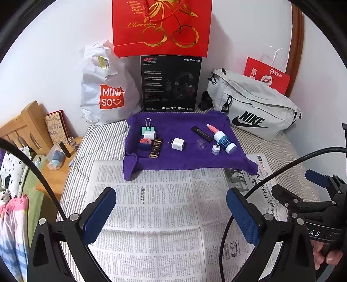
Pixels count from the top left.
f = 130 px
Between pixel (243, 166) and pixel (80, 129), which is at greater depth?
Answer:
Pixel (80, 129) is the farther one.
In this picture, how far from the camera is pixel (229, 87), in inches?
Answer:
Close to 15.7 inches.
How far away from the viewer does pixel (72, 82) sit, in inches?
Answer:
Roughly 17.7 inches from the viewpoint.
